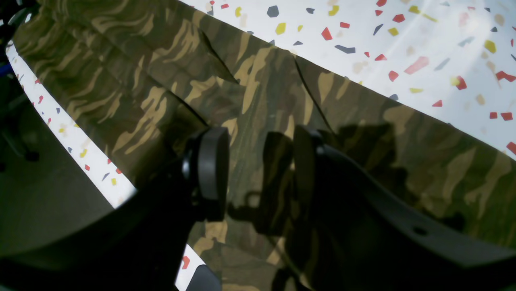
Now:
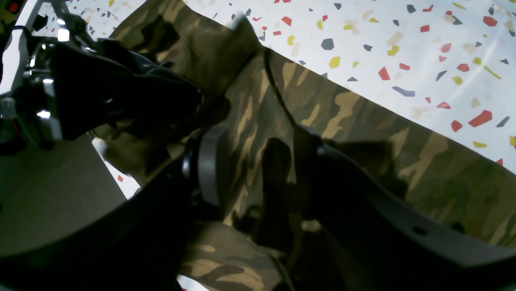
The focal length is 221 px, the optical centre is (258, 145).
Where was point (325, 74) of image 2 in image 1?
[272, 41]
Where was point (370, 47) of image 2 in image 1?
[312, 10]
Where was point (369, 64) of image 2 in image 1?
[312, 26]
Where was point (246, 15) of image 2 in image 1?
out of view
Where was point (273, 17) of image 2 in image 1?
out of view
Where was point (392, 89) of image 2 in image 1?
[334, 48]
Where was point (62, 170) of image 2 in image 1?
[50, 179]
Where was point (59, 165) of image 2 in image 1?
[46, 175]
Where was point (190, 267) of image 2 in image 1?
hidden
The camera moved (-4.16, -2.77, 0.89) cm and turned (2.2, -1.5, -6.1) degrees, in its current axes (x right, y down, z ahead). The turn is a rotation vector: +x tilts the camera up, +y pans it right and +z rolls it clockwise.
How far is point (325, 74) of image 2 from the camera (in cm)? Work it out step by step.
Match in image 1: (272, 41)
Lens distortion: small
With the camera's turn undone = (272, 41) rotated by (-2.2, 1.5, 6.1) degrees = (288, 53)
Shift in x = 288 - 325 = -37 px
Pixels from centre = 288 - 258 = 30 px
Depth = (focal length × move right - pixels from centre × move ahead) / shift = (221 × (-4.16) - 30 × 0.89) / (-37) = (-919.36 - 26.7) / (-37) = -946.06 / (-37) = 25.6 cm
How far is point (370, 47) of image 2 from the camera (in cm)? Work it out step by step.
Match in image 1: (312, 10)
Lens distortion: small
With the camera's turn undone = (312, 10) rotated by (-2.2, 1.5, 6.1) degrees = (330, 27)
Shift in x = 330 - 370 = -40 px
Pixels from centre = 330 - 258 = 72 px
Depth = (focal length × move right - pixels from centre × move ahead) / shift = (221 × (-4.16) - 72 × 0.89) / (-40) = (-919.36 - 64.08) / (-40) = -983.44 / (-40) = 24.6 cm
